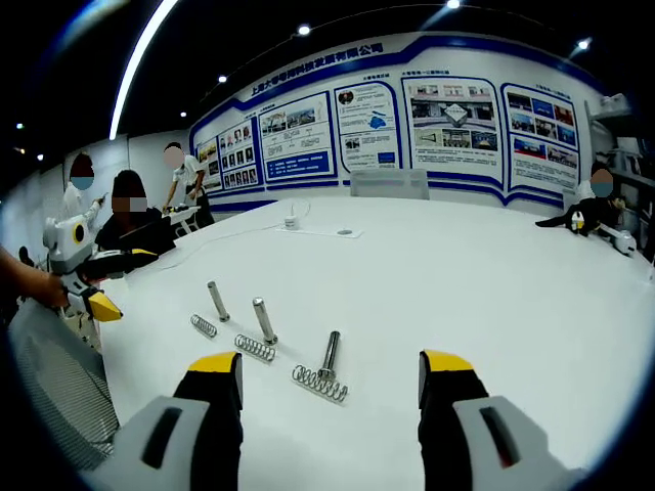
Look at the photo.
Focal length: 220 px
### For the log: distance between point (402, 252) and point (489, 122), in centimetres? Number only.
201.4

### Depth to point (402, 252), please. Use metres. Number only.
0.423

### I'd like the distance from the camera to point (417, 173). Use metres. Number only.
1.057

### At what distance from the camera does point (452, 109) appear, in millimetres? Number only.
1456

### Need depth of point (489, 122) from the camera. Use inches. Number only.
51.7

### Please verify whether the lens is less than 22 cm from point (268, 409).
Yes.

